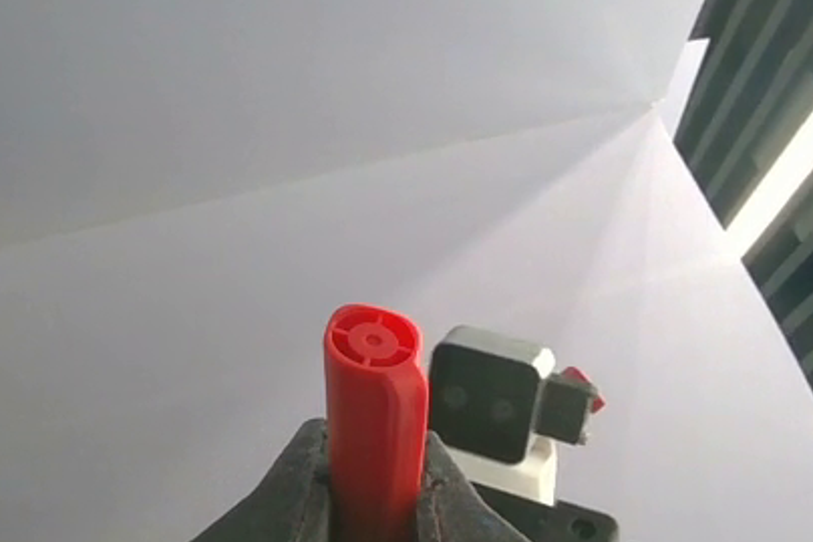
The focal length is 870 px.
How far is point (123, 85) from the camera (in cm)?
83.7
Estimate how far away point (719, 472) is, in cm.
90.4
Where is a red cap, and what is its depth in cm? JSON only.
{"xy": [373, 375], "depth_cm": 9.9}
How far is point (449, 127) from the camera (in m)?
1.037
